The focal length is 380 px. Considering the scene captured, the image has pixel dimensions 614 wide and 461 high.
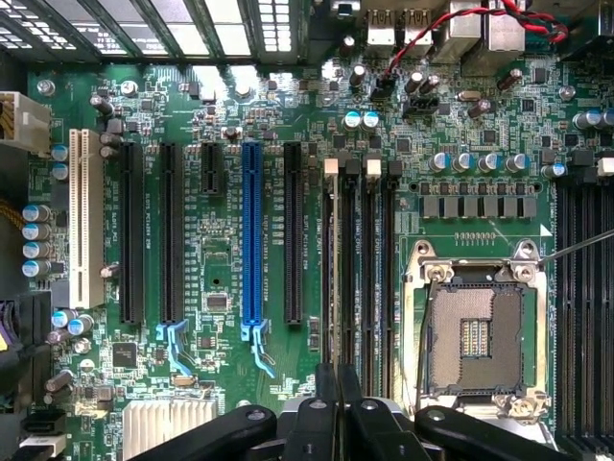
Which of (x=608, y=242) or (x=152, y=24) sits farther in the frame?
(x=608, y=242)

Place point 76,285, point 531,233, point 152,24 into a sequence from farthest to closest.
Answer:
point 531,233 > point 76,285 > point 152,24

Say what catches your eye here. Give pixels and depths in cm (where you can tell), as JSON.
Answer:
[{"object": "CPU socket", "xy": [475, 330], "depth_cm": 19.7}, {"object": "ram", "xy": [334, 279]}]

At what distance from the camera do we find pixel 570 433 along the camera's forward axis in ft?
0.65

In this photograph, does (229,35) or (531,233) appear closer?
(229,35)

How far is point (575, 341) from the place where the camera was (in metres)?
0.20

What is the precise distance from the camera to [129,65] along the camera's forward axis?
0.635 ft

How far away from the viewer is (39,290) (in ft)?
0.63

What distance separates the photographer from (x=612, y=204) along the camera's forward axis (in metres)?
0.20

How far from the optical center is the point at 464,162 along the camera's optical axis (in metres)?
0.19

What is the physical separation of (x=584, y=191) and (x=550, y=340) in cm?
8.0

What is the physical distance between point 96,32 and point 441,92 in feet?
0.56

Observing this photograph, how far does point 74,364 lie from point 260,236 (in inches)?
4.61

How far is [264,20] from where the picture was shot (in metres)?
0.16

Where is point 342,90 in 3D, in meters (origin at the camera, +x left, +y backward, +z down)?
(-0.019, -0.197, -0.075)

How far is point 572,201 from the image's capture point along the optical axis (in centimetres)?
19.7

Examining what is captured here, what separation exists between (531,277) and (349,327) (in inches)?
3.85

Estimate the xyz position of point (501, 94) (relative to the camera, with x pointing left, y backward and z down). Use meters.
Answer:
(-0.104, -0.199, -0.074)
